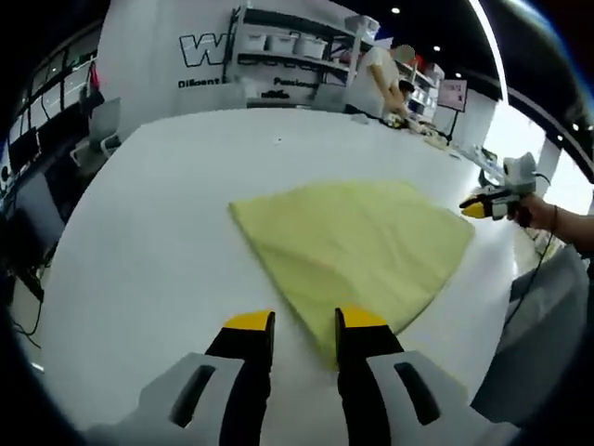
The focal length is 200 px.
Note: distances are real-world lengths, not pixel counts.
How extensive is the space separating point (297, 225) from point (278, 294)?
3.43 inches

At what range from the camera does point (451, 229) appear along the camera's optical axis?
263 millimetres

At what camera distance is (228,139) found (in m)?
0.431

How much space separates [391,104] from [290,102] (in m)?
1.151

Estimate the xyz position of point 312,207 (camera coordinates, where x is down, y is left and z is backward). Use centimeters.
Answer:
(-1.9, -1.4, -25.0)

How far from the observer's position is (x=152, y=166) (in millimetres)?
295

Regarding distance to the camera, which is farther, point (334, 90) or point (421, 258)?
point (334, 90)

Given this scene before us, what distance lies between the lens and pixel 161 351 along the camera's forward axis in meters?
0.093

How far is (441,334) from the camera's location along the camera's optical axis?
0.131m

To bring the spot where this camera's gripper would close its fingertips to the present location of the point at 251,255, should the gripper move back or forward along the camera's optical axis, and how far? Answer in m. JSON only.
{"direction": "forward", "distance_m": 0.057}

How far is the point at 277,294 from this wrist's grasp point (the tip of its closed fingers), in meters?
0.035

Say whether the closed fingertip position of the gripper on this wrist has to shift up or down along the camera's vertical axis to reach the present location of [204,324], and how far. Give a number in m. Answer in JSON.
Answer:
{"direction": "down", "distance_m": 0.026}

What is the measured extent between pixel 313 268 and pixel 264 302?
0.177ft

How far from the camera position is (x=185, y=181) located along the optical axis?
26.4 centimetres

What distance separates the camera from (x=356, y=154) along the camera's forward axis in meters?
0.462

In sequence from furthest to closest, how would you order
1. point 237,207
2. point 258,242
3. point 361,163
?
1. point 361,163
2. point 237,207
3. point 258,242

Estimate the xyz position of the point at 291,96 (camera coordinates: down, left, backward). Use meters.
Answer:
(-1.847, 0.142, -2.454)

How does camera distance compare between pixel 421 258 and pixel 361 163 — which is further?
pixel 361 163

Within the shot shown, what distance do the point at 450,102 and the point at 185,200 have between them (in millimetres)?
2413

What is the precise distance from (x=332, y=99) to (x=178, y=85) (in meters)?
1.903

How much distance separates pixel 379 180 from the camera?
14.12 inches

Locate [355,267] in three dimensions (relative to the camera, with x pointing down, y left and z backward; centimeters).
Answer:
(4.3, -5.3, -18.5)

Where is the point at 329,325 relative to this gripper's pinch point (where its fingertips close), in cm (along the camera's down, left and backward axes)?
(2.8, -2.4, -1.1)

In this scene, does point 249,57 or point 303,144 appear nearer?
point 303,144

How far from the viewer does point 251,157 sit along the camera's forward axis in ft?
1.173

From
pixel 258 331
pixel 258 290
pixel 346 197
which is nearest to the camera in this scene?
pixel 258 331

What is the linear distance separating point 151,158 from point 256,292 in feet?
1.292
